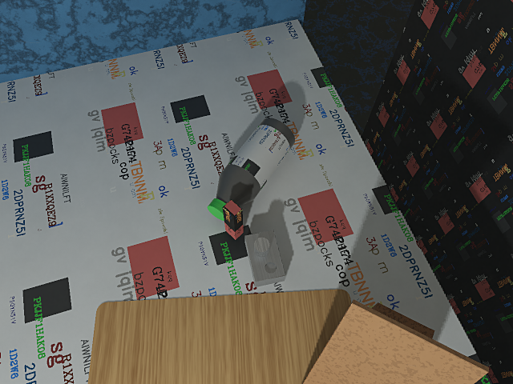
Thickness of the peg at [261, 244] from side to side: 1.9 cm
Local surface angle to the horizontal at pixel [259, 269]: 0 degrees
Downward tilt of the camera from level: 62 degrees
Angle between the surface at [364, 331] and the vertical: 21 degrees
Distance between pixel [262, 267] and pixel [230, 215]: 7.8 cm
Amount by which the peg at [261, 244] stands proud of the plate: 1.9 cm
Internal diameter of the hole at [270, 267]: 1.4 cm
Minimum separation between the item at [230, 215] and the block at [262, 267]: 1.1 cm
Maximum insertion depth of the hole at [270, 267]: 0.5 cm
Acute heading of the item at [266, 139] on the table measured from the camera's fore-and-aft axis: 31 degrees
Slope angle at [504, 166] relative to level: 90 degrees
